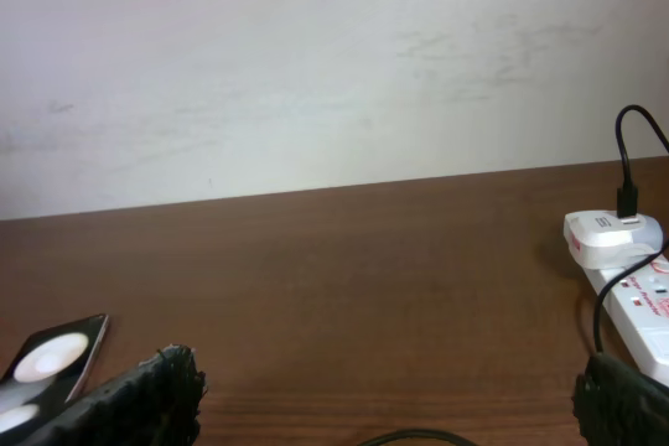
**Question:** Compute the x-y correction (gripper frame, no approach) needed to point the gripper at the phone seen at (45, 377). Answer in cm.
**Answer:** left by 29.7 centimetres, down by 19.0 centimetres

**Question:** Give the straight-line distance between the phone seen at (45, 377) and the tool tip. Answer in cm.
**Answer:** approximately 39.5 centimetres

